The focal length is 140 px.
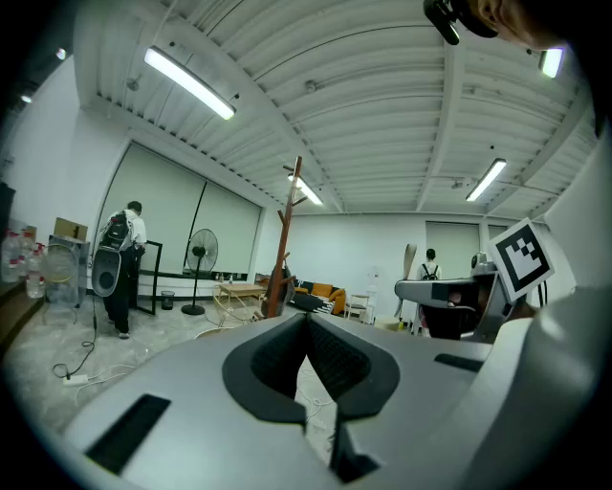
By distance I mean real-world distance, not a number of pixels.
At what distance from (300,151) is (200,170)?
2.509m

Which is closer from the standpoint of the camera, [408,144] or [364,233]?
[408,144]

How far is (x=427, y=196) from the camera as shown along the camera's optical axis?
303.9 cm

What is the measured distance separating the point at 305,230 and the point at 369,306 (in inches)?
133.45

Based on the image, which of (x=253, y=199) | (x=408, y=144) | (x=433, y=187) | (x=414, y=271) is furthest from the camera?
(x=253, y=199)

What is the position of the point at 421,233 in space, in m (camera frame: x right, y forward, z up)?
(3.322, 3.534, 0.310)

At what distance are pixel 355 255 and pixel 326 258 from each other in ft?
3.143

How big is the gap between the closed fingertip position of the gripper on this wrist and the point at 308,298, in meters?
4.139

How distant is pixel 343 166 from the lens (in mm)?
2810

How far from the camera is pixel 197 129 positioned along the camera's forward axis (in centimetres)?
198.3

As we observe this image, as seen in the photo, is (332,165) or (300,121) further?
(332,165)

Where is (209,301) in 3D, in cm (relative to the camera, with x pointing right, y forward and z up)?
(-244.0, 315.7, -148.2)

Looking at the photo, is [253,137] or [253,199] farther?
[253,199]

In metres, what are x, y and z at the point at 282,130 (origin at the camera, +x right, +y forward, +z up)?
(-0.357, 1.882, 1.738)

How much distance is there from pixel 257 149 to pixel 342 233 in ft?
11.290

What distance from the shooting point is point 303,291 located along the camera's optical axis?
4.375 m

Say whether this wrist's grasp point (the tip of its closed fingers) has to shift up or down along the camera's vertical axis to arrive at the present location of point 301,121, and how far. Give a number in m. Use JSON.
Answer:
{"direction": "up", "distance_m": 1.973}

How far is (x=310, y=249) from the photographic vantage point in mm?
5151

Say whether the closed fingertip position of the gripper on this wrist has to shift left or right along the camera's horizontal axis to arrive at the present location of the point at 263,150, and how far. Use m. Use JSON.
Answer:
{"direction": "left", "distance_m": 0.888}

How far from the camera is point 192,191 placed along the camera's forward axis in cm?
295.5

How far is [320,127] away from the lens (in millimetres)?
1954

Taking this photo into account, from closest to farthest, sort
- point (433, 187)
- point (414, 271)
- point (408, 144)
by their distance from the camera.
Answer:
point (408, 144) → point (433, 187) → point (414, 271)

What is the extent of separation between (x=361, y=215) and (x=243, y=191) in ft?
12.418

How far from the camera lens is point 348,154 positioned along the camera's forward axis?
244.1cm

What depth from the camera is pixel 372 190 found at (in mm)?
3513

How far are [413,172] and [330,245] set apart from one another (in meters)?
3.176

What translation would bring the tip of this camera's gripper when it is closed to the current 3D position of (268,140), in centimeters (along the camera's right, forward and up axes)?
(-71.4, 223.4, 200.2)
